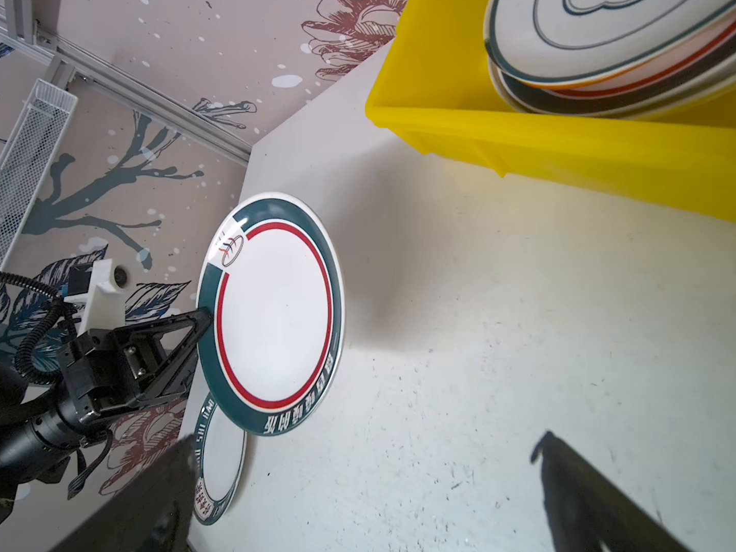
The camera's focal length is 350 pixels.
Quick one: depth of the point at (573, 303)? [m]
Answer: roughly 0.236 m
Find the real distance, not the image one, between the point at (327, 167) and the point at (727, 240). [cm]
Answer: roughly 44.7 cm
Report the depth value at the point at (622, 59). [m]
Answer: roughly 0.179 m
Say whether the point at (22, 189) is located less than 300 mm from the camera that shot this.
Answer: no
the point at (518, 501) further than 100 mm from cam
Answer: yes
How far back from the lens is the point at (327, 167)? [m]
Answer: roughly 0.525 m
